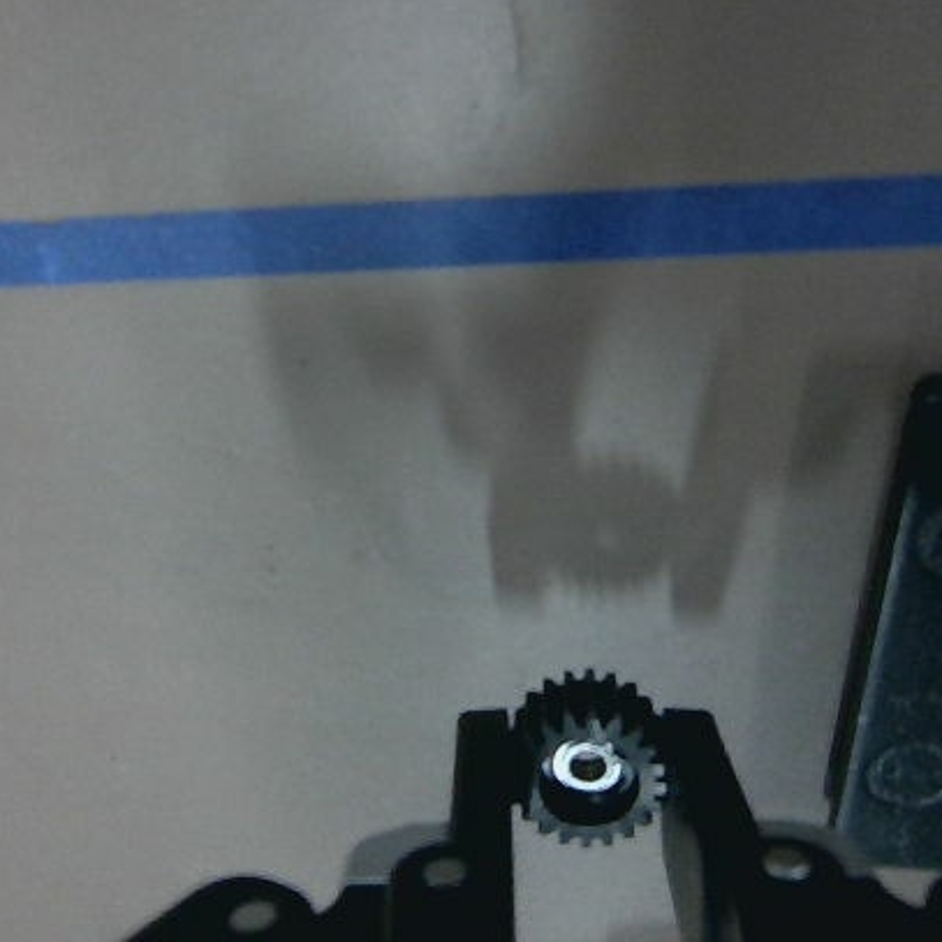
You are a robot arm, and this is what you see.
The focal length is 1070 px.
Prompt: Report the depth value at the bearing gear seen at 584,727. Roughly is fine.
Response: ~0.14 m

